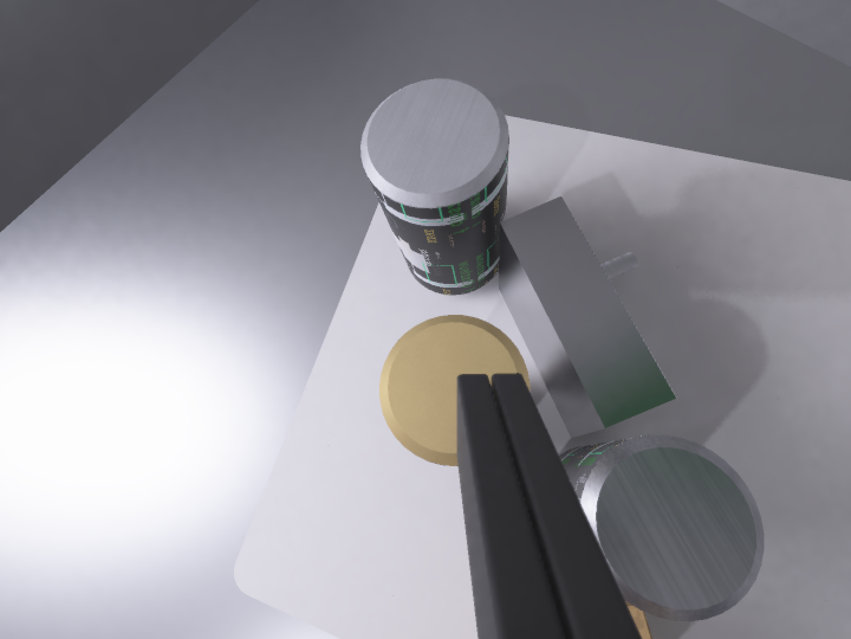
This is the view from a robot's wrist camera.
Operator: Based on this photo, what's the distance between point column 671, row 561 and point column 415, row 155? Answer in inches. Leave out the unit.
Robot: 6.8
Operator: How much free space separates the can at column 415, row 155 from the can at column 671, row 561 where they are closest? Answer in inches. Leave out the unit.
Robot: 4.4
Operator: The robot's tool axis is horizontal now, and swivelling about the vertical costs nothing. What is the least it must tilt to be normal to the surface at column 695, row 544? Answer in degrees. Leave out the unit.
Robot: 90
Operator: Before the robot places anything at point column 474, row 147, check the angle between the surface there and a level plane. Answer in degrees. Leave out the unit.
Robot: 0
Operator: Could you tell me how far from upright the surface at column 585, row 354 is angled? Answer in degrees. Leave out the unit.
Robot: 90
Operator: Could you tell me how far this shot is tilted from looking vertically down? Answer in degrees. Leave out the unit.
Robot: 18
